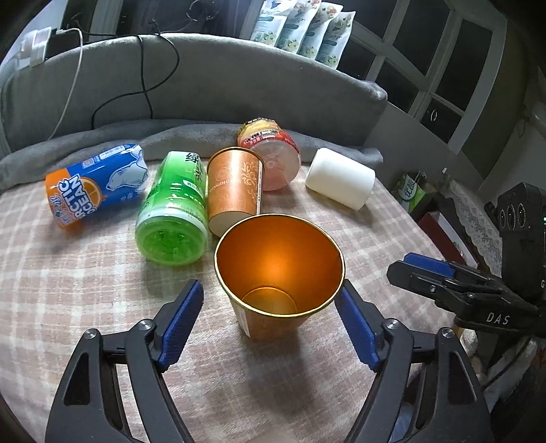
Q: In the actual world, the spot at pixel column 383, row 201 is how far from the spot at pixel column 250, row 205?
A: Around 32.3 centimeters.
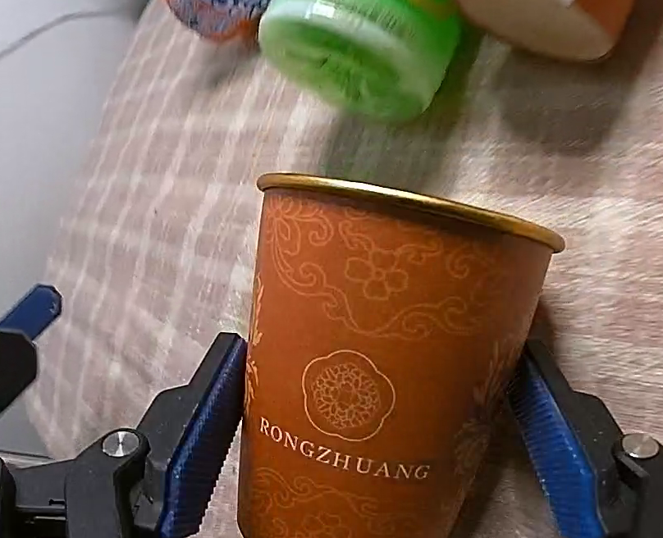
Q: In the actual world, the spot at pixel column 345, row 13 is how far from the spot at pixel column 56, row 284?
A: Around 36.0 centimeters.
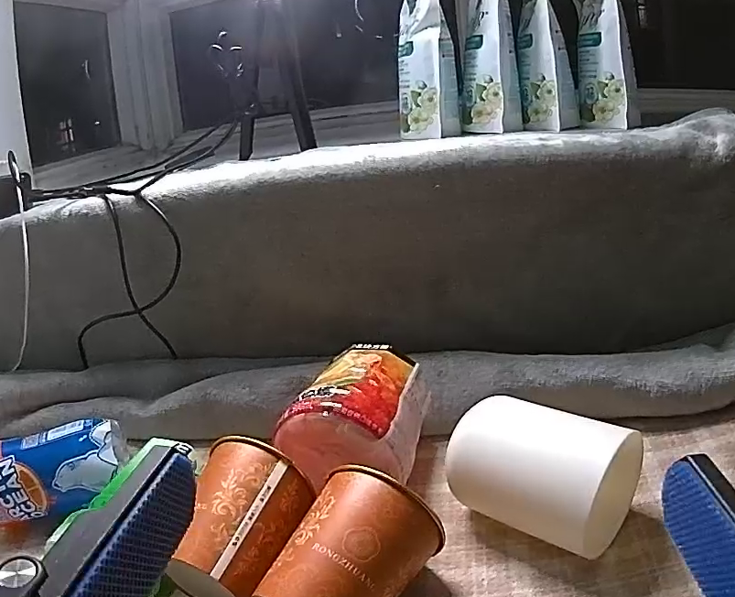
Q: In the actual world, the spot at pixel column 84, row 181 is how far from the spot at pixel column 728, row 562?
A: Around 104.9 centimeters.
